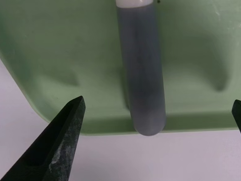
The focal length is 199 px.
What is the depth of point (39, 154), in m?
0.080
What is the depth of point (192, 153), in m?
0.190
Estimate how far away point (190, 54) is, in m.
0.117
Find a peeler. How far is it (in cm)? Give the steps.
Position in the image: (141, 70)
Edge pixels: (124, 68), (161, 65)
Span in pixels = √((161 - 124)² + (68 - 65)²) = 37 px
Actual span ≈ 2.1 cm
Distance from the camera = focal length · actual span / span in pixels = 199 · 2.1 / 37 = 11.3 cm
